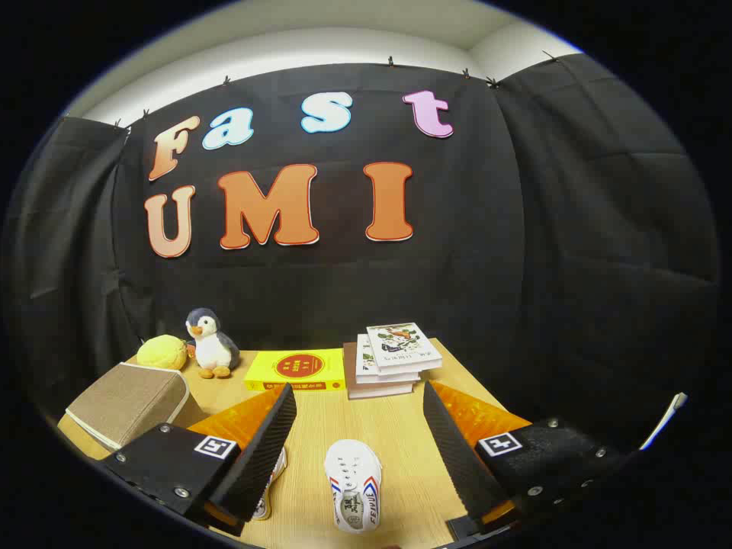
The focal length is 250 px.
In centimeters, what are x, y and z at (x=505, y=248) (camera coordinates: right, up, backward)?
(51.8, 11.3, -82.3)

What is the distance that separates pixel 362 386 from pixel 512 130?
1.162m

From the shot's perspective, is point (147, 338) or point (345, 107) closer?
point (345, 107)

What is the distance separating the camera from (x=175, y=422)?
0.248 meters

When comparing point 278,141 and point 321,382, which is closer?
point 321,382

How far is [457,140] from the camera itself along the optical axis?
30.93 inches

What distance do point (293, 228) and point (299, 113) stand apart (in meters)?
0.526

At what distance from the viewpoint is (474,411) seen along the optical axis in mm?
97

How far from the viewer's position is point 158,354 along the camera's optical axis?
493 millimetres

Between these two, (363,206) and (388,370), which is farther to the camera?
(363,206)

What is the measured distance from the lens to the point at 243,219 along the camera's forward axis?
0.792 metres

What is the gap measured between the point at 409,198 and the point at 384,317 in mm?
488

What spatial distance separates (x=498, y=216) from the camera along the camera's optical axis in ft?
2.640

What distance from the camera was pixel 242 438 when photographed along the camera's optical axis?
0.071m

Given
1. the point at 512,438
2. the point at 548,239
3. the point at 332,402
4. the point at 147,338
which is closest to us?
the point at 512,438

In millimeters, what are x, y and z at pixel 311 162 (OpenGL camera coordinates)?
(-184, 444, -771)

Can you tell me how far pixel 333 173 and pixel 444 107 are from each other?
0.568m

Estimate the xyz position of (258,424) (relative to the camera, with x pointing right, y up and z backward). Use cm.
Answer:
(-4.9, -7.7, -8.6)

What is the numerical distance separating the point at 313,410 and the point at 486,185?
965mm

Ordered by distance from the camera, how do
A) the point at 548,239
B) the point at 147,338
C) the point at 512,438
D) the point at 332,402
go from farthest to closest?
the point at 147,338 → the point at 548,239 → the point at 332,402 → the point at 512,438

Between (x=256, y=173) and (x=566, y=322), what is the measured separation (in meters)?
1.232

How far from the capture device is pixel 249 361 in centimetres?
67.1

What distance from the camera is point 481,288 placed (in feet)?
2.810
